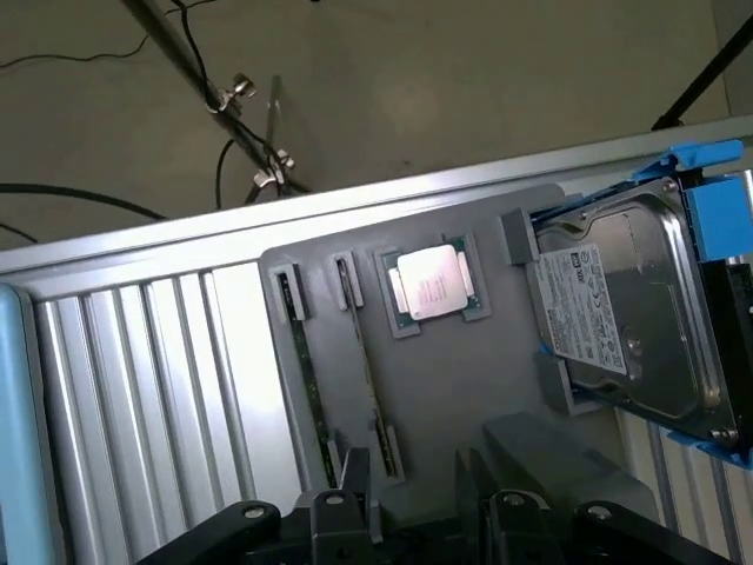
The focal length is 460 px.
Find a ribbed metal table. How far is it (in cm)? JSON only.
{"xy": [142, 389], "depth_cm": 30.0}
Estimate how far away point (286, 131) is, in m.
1.170
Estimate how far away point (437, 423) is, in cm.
30.3
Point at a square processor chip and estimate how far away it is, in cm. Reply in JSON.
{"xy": [432, 286], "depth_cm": 29.1}
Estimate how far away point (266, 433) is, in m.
0.305
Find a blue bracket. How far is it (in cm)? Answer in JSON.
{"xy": [717, 218], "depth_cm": 15.6}
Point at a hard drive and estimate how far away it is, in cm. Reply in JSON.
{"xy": [625, 312], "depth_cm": 20.1}
